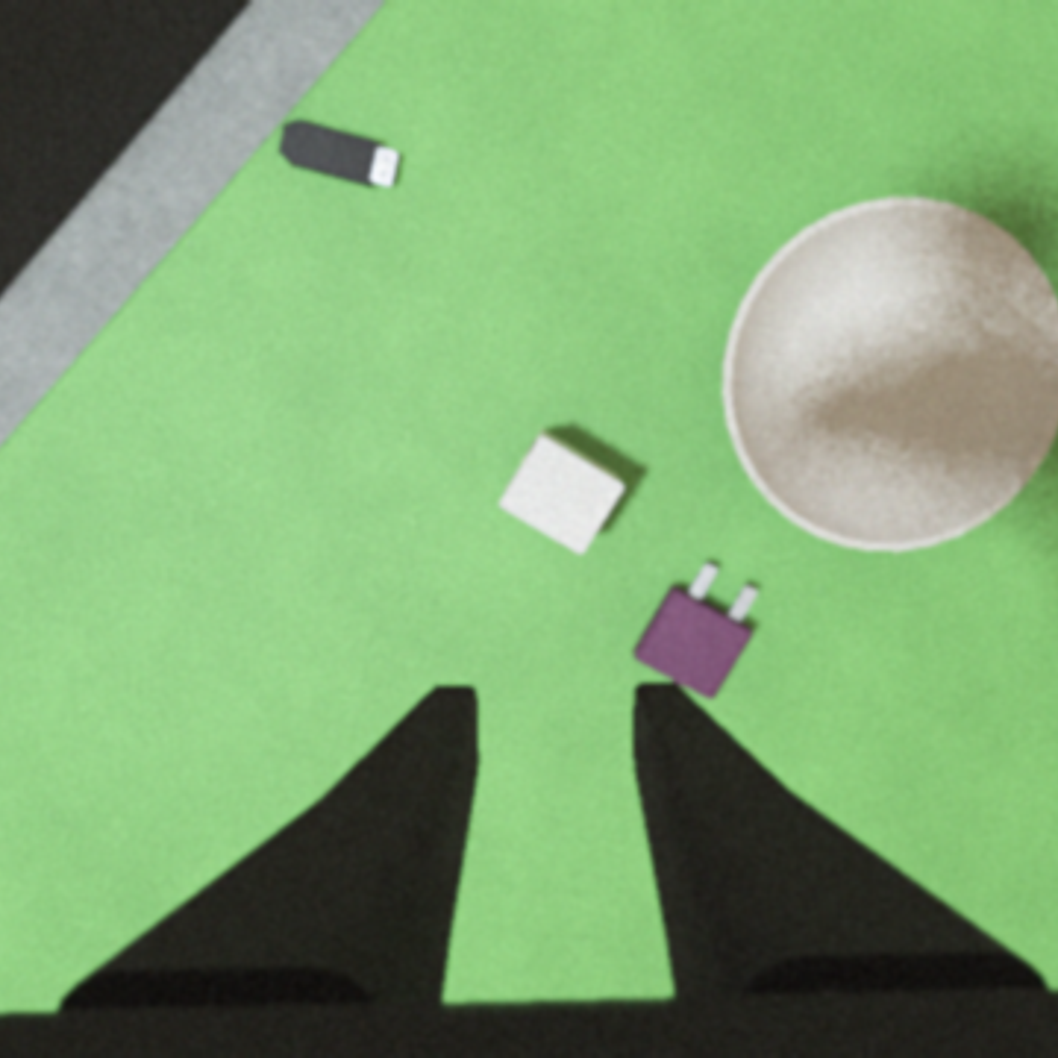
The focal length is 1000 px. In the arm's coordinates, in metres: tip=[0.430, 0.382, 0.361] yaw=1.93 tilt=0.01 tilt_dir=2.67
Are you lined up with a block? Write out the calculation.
Block: at (562, 492)
Where the gripper would land: (550, 491)
Gap right in the picture: about 0.006 m
Gap up in the picture: about 0.000 m
Picture right, in the arm's axes = (cos(yaw), sin(yaw)) = (cos(1.93), sin(1.93)) = (-0.352, 0.936)
Picture up, in the arm's axes = (-sin(yaw), cos(yaw)) = (-0.936, -0.352)
Move = gap right * picture right + gap up * picture up = 0.006 * (-0.352, 0.936) + 0.000 * (-0.936, -0.352) = (-0.002, 0.006) m
New position = tip + move = (0.430, 0.382) + (-0.002, 0.006) = (0.428, 0.388) m
Distance to move = sqrt((-0.002)^2 + 0.006^2) = 0.006 m
Lined up (within 0.02 m)? 0.006 < 0.02, so yes
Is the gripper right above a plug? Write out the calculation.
Plug: at (695, 636)
Where the gripper would land: (550, 491)
Gap right in the picture: about 0.068 m
Gap up in the picture: about -0.072 m
Picture right, in the arm's axes = (cos(yaw), sin(yaw)) = (cos(1.93), sin(1.93)) = (-0.352, 0.936)
Picture up, in the arm's axes = (-sin(yaw), cos(yaw)) = (-0.936, -0.352)
Move = gap right * picture right + gap up * picture up = 0.068 * (-0.352, 0.936) + (-0.072) * (-0.936, -0.352) = (0.043, 0.089) m
New position = tip + move = (0.430, 0.382) + (0.043, 0.089) = (0.473, 0.471) m
Distance to move = sqrt(0.043^2 + 0.089^2) = 0.099 m
Lined up (within 0.02 m)? 0.099 >= 0.02, so no
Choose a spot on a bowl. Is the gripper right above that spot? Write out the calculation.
Bowl: at (894, 374)
Where the gripper would land: (550, 491)
Gap right in the picture: about 0.161 m
Gap up in the picture: about 0.048 m
Picture right, in the arm's axes = (cos(yaw), sin(yaw)) = (cos(1.93), sin(1.93)) = (-0.352, 0.936)
Picture up, in the arm's axes = (-sin(yaw), cos(yaw)) = (-0.936, -0.352)
Move = gap right * picture right + gap up * picture up = 0.161 * (-0.352, 0.936) + 0.048 * (-0.936, -0.352) = (-0.102, 0.134) m
New position = tip + move = (0.430, 0.382) + (-0.102, 0.134) = (0.328, 0.516) m
Distance to move = sqrt((-0.102)^2 + 0.134^2) = 0.168 m
Lined up (within 0.02 m)? 0.168 >= 0.02, so no
